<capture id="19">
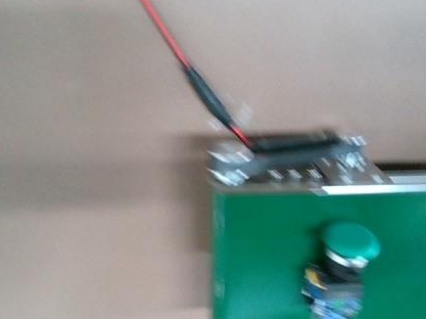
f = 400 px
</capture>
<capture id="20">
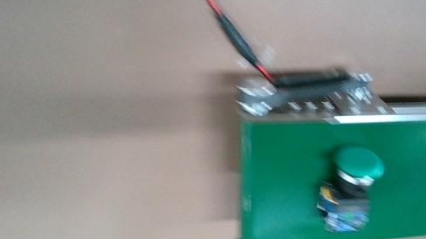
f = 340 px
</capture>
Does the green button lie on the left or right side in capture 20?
Right.
